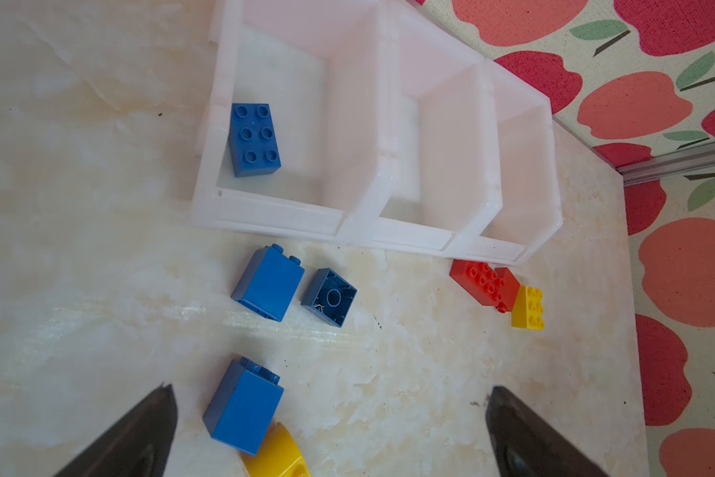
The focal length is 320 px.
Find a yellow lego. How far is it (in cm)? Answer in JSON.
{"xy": [278, 470], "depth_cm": 19.4}
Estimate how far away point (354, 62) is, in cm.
26.4
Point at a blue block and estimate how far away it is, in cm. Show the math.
Location: (246, 398)
Edges: (215, 391), (272, 418)
Size in the image = √((272 − 215)² + (418 − 391)²) = 63 px
Real size ≈ 4.0 cm
Distance from the camera = focal length × real size ÷ size in the image = 320 × 4.0 ÷ 63 = 20.3 cm
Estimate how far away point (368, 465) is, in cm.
26.7
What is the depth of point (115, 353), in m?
0.193
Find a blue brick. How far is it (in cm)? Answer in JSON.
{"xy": [268, 285], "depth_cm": 21.6}
